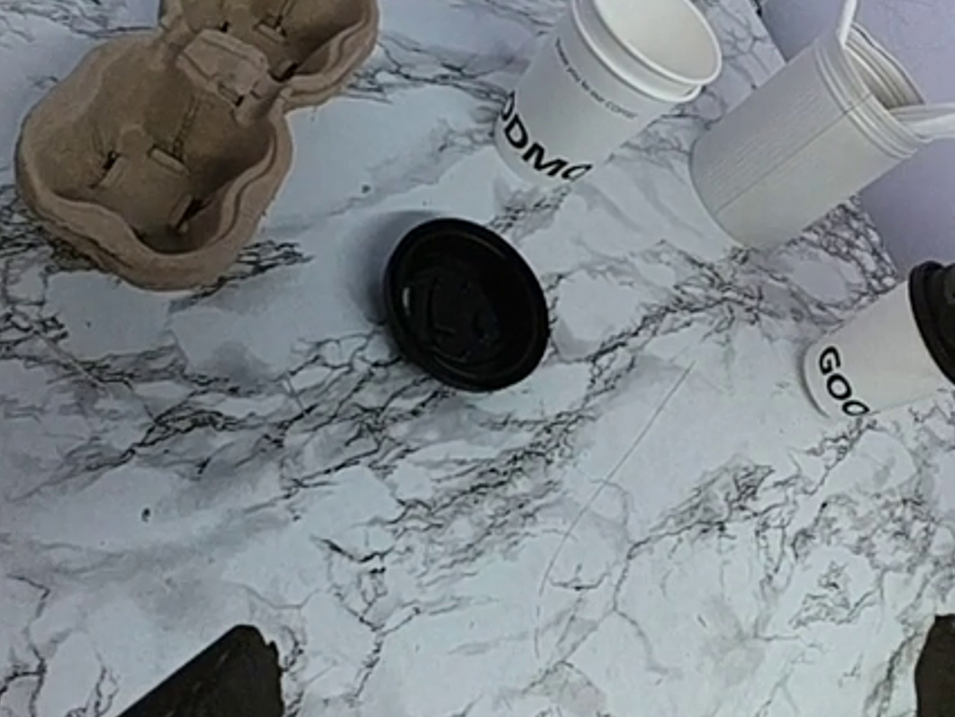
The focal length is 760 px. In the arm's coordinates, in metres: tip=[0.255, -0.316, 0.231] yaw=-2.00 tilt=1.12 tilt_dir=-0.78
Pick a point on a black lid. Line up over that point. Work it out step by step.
Black lid: at (468, 311)
Where the gripper would land: (262, 680)
Error right in the picture ≈ 0.078 m
Error up in the picture ≈ 0.192 m
Picture right, in the arm's axes = (cos(yaw), sin(yaw)) = (cos(-2.00), sin(-2.00)) = (-0.416, -0.909)
Picture up, in the arm's axes = (-sin(yaw), cos(yaw)) = (0.909, -0.416)
Move = error right * picture right + error up * picture up = 0.078 * (-0.416, -0.909) + 0.192 * (0.909, -0.416) = (0.142, -0.151) m
Target = tip + move = (0.255, -0.316) + (0.142, -0.151) = (0.397, -0.467) m
Length of the move = sqrt(0.142^2 + (-0.151)^2) = 0.207 m
Lined up before the move (within 0.02 m)? 0.207 >= 0.02, so no
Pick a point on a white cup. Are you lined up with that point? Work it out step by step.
White cup: at (632, 50)
Where the gripper would land: (262, 680)
Error right in the picture ≈ 0.094 m
Error up in the picture ≈ 0.283 m
Picture right, in the arm's axes = (cos(yaw), sin(yaw)) = (cos(-2.00), sin(-2.00)) = (-0.416, -0.909)
Picture up, in the arm's axes = (-sin(yaw), cos(yaw)) = (0.909, -0.416)
Move = error right * picture right + error up * picture up = 0.094 * (-0.416, -0.909) + 0.283 * (0.909, -0.416) = (0.218, -0.203) m
Target = tip + move = (0.255, -0.316) + (0.218, -0.203) = (0.473, -0.519) m
Length of the move = sqrt(0.218^2 + (-0.203)^2) = 0.298 m
Lined up (within 0.02 m)? 0.298 >= 0.02, so no
